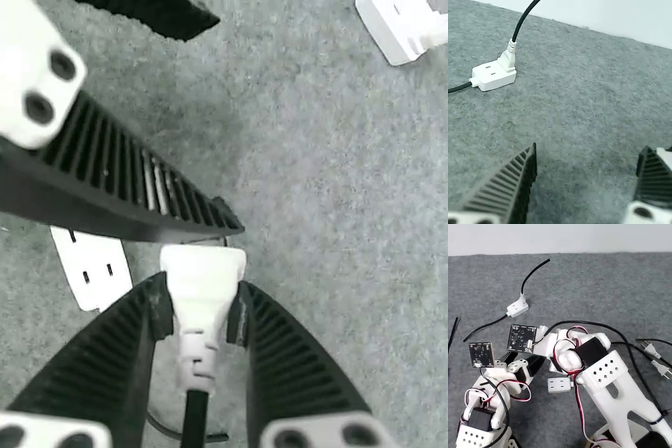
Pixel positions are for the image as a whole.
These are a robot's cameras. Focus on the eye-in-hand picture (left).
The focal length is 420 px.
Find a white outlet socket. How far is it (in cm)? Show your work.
Position in the image: (89, 266)
Edge pixels: (64, 272), (123, 253)
Apparent size = √((123 - 64)² + (272 - 253)²) = 62 px
True size ≈ 2.9 cm
Distance = focal length · true size / apparent size = 420 · 2.9 / 62 = 19.6 cm
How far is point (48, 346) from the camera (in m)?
0.226
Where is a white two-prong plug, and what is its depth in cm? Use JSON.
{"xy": [199, 285], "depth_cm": 11.4}
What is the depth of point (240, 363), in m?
0.267
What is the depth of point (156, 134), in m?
0.227
